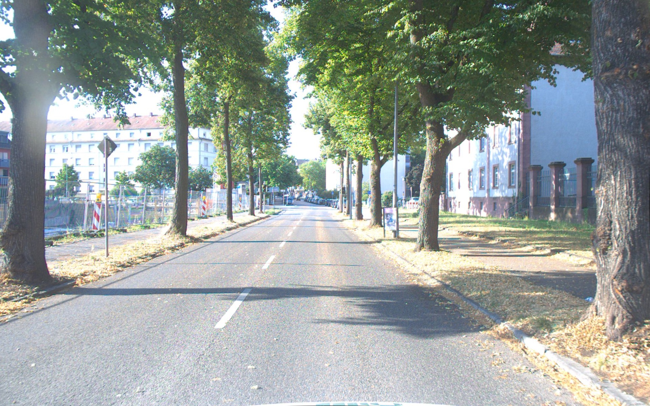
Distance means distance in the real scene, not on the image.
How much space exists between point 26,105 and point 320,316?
6.38 meters

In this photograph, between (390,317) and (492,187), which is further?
(492,187)

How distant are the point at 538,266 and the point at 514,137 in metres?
32.2

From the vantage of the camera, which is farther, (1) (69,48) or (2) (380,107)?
(2) (380,107)

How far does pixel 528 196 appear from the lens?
131 feet

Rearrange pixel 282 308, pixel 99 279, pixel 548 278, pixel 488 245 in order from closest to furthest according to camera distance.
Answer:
pixel 282 308
pixel 548 278
pixel 99 279
pixel 488 245

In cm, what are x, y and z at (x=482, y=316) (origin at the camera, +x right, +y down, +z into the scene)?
(205, 150, 735)

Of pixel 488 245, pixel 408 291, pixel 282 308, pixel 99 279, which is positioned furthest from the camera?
pixel 488 245

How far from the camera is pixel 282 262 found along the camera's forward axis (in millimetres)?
14242

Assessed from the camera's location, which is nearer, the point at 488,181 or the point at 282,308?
the point at 282,308

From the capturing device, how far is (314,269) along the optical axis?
500 inches

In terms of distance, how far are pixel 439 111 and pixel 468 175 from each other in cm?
4216

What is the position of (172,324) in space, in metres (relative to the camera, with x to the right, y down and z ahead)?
(-2.00, 1.52, 6.95)

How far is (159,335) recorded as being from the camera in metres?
6.46

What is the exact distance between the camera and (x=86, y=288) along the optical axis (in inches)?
407

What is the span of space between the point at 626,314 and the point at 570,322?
2.66 feet

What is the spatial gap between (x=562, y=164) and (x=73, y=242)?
28786mm

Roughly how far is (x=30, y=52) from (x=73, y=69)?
2.48ft

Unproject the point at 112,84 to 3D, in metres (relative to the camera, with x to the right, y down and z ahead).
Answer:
(-4.23, -2.14, 10.60)

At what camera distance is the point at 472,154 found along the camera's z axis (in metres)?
53.2

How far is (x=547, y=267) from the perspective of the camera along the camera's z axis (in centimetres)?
1249

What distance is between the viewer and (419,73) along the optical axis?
1481 centimetres

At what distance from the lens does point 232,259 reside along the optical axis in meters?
15.4
